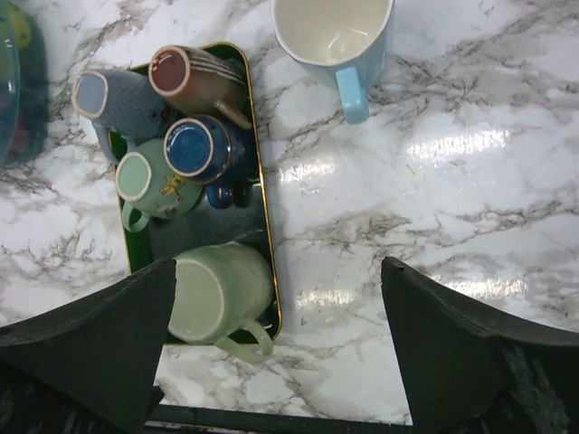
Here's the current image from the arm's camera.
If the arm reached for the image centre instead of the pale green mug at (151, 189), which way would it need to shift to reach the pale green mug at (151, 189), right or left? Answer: left
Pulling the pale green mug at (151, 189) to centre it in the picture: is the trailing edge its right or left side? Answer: left
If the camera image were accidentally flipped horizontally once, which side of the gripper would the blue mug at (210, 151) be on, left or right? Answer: right
